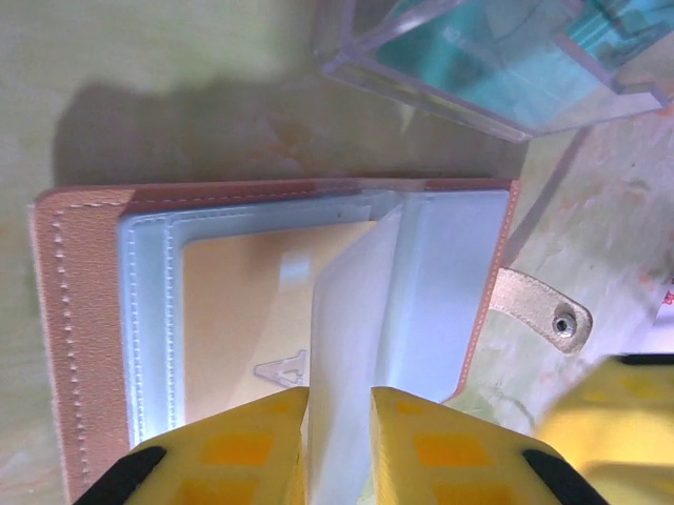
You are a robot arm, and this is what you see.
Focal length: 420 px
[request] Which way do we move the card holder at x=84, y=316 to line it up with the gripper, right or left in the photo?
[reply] Right
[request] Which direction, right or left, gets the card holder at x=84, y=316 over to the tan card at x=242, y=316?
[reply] Right
